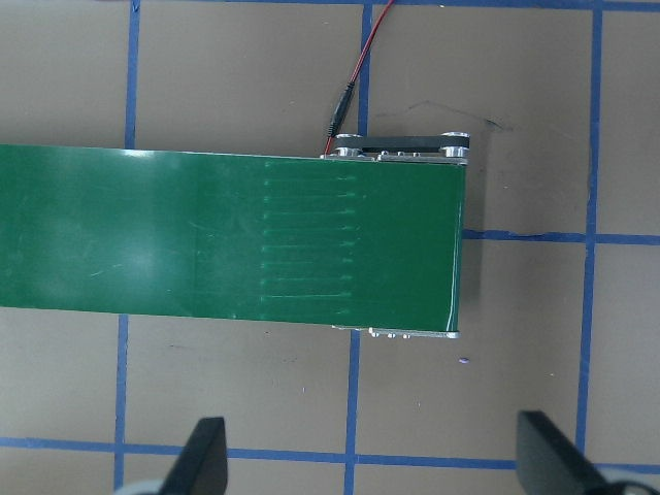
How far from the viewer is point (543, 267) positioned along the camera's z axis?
495mm

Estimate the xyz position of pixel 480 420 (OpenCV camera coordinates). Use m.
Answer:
(0.153, 0.182, 0.499)

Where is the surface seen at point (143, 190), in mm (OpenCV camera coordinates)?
(-171, -51, 429)

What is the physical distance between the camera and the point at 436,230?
0.425 m

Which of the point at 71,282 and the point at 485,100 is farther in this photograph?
the point at 485,100

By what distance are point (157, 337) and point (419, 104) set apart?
1.203 feet

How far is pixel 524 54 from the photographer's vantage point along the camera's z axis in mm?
490

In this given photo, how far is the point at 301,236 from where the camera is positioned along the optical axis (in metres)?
0.427

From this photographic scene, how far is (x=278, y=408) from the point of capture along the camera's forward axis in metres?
0.502

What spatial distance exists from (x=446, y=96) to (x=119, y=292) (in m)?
0.371

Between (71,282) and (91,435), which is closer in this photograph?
(71,282)

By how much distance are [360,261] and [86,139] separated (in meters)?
0.319

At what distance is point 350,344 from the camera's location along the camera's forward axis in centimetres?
50.0

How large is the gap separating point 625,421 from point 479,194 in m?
0.283

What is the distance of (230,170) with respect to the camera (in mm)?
428

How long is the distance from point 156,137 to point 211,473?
1.435 ft

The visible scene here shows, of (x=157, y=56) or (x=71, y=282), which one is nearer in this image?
(x=71, y=282)

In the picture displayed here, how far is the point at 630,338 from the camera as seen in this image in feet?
1.623

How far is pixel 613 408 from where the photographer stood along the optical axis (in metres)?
0.496

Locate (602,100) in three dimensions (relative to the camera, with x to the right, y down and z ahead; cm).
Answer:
(27.6, -15.1, 49.0)

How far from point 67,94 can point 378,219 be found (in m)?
0.355
